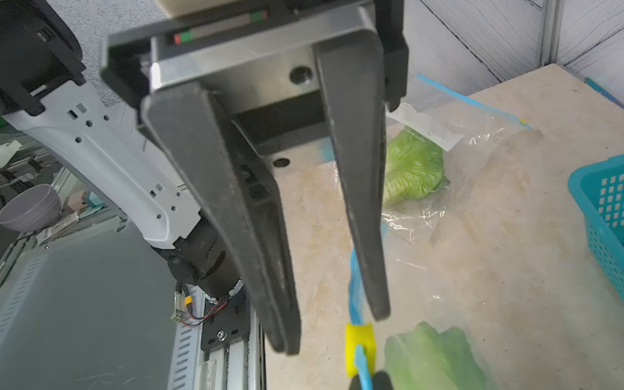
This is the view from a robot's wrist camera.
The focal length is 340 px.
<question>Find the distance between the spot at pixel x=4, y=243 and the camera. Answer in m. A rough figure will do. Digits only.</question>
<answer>0.92</answer>
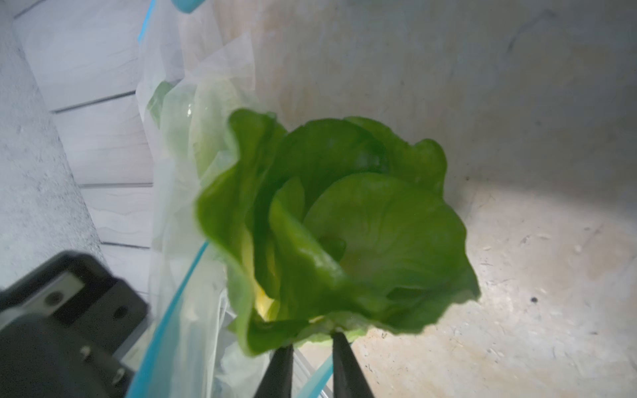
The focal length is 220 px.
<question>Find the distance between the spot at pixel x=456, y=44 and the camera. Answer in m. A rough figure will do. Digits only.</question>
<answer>0.11</answer>
